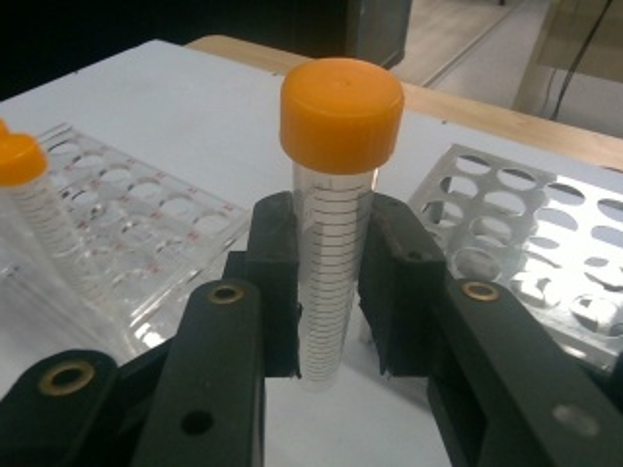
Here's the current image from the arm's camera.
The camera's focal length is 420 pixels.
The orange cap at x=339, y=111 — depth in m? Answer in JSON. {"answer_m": 0.059}
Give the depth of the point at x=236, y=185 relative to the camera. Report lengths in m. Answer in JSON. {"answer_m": 0.336}
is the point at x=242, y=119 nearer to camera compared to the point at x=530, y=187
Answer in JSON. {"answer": false}
